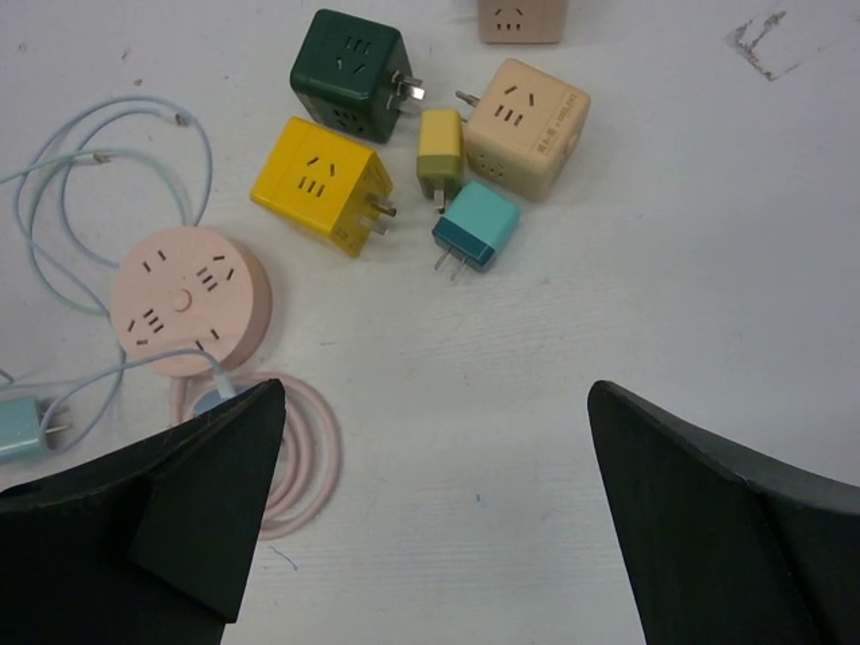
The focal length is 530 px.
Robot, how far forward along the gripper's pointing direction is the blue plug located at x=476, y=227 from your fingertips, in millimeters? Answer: 177 mm
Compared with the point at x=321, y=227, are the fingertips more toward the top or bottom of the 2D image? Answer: bottom
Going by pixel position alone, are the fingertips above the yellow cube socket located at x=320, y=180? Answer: no
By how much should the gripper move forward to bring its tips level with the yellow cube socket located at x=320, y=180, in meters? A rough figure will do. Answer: 0.18 m
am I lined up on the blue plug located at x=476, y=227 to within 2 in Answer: no
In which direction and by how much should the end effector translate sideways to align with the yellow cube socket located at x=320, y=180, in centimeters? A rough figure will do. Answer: left by 7 cm
